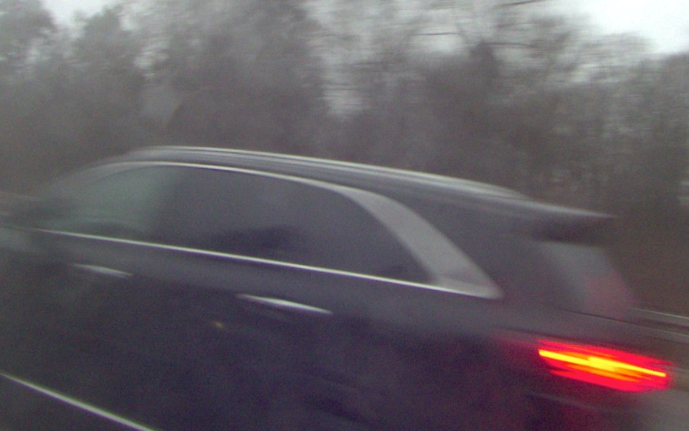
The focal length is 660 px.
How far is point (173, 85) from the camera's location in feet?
74.1

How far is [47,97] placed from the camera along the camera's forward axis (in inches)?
792

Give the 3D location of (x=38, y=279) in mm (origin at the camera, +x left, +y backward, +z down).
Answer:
(1668, -3522, 334)

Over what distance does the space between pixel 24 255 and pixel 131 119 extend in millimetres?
16432

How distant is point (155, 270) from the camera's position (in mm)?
2791

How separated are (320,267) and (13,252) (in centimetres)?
183

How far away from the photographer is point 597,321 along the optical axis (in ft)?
6.98

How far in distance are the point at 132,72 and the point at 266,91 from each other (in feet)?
14.5

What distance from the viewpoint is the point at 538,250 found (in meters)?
2.28

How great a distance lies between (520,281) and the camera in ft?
7.20

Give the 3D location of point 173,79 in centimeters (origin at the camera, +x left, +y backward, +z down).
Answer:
(602, -2282, -462)

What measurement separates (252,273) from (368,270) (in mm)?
696

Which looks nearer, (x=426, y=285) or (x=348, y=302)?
(x=348, y=302)

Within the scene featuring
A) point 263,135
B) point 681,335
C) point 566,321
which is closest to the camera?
point 681,335

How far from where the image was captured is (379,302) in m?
2.68

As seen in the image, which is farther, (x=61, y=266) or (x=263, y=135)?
(x=263, y=135)

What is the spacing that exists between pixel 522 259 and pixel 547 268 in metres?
0.29

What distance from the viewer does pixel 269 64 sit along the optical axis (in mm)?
24202

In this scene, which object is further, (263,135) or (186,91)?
(263,135)

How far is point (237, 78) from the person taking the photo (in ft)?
76.0

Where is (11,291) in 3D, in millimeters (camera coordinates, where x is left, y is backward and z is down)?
(1736, -3365, 380)

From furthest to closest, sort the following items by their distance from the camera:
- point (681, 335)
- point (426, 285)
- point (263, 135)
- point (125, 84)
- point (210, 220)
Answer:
point (263, 135) → point (125, 84) → point (426, 285) → point (210, 220) → point (681, 335)

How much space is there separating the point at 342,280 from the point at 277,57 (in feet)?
73.2
